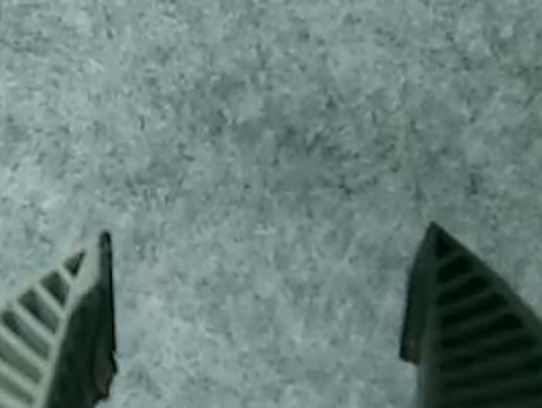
Please determine how far apart the surface at 60,188 and the surface at 467,127 are. Answer in a sentence.
Answer:
The distance is about 8.4 cm.
What distance is the surface at 60,188 from the camera at? Answer in a sentence.
Answer:
It's roughly 17.9 cm from the lens.
Would you say the surface at 131,111 lies more than 25 cm from where the camera is? Return a boolean.
Answer:
false
What distance separates the surface at 467,127 from the camera? Tell me briefly.
Answer:
Approximately 19.4 cm.
